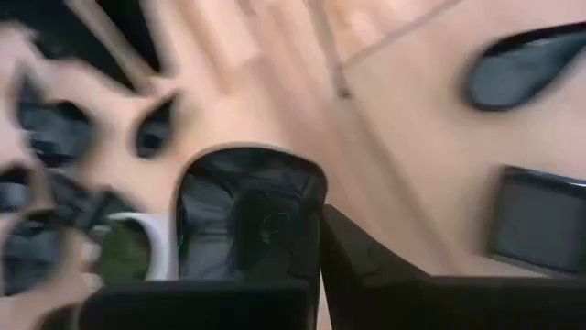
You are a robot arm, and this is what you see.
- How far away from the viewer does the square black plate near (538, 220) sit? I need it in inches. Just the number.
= 7.7
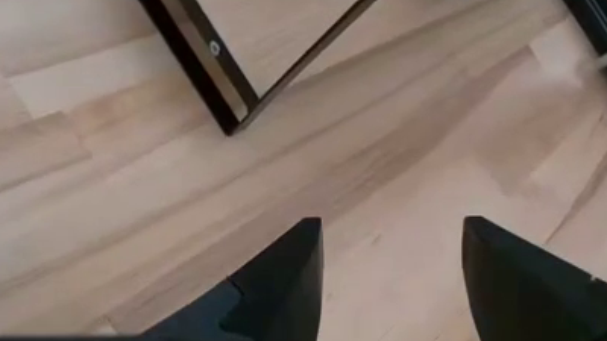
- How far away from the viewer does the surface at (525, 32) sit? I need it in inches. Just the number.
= 17.9
